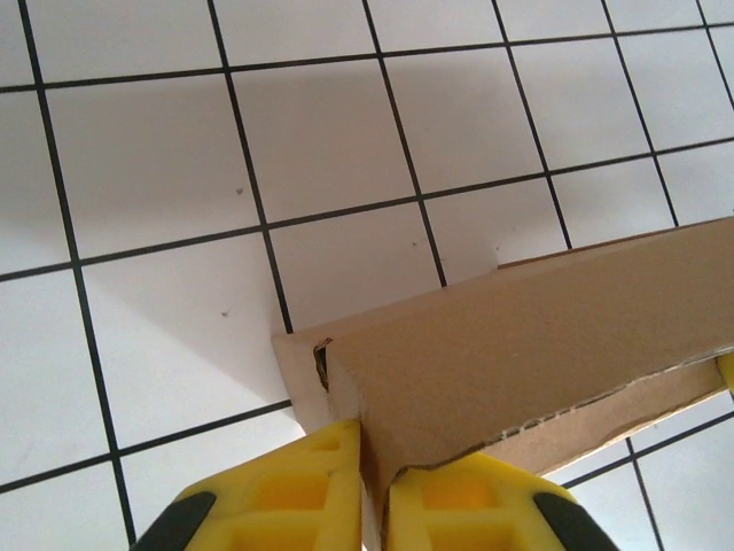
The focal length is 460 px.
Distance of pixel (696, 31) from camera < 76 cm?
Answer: yes
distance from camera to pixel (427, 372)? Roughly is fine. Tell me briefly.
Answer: Depth: 9 cm.
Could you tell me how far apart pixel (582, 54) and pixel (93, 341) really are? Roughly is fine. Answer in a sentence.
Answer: It comes to 38 cm.
